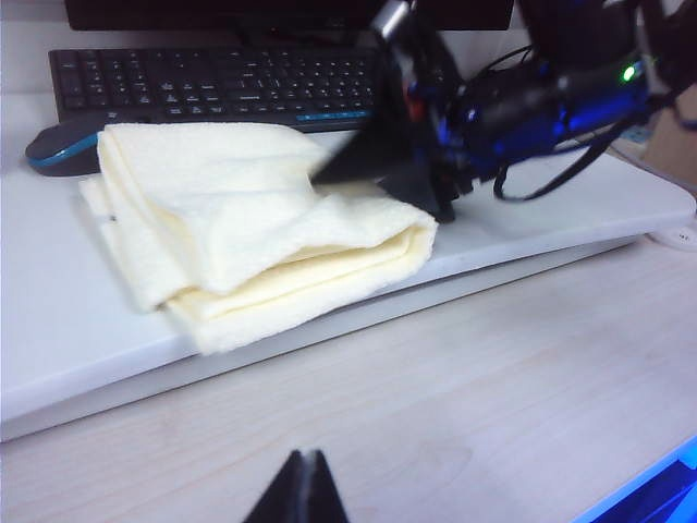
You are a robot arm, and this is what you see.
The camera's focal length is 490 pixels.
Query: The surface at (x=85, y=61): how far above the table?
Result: 44 mm.
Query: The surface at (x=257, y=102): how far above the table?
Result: 23 mm.
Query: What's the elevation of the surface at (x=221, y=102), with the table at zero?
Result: 24 mm.
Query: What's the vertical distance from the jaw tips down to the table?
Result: 94 mm.
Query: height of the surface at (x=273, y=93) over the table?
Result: 28 mm.
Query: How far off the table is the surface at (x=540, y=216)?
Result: 0 mm.
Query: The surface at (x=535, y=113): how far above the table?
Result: 103 mm.
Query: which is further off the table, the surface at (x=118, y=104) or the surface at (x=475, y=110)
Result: The surface at (x=475, y=110).
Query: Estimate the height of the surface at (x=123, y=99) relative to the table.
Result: 27 mm.
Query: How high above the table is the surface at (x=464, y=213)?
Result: 0 mm.
